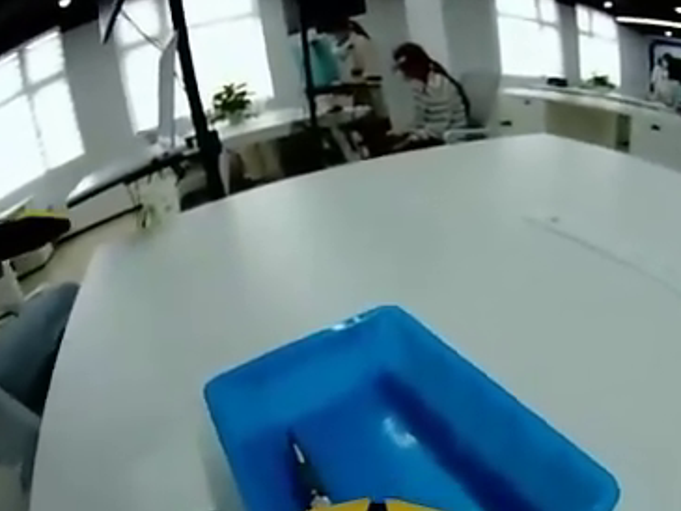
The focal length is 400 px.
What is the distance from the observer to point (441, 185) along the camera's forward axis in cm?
61.4

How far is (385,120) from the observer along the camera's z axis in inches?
101.04

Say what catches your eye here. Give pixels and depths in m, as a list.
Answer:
- tweezers (306, 476): 0.180 m
- container (415, 418): 0.208 m

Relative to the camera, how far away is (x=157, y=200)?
2.010ft

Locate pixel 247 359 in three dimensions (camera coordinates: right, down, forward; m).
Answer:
(-0.073, 0.078, 0.289)

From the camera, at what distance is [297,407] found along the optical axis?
21.9cm

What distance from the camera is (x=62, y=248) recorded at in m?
3.56

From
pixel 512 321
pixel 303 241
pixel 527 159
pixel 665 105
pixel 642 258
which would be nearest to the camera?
pixel 512 321

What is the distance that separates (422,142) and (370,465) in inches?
83.34

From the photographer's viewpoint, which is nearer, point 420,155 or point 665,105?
point 420,155

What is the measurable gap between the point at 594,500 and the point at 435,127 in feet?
7.17

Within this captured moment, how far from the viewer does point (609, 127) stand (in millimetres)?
2884

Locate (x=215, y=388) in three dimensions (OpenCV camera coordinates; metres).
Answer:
(-0.066, 0.068, 0.189)

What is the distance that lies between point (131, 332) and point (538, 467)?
36.8 centimetres

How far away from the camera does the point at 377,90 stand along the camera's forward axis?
2346 mm

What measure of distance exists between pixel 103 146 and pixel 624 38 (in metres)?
7.68

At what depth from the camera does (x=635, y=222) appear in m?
0.42

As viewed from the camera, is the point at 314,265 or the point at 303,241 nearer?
the point at 314,265
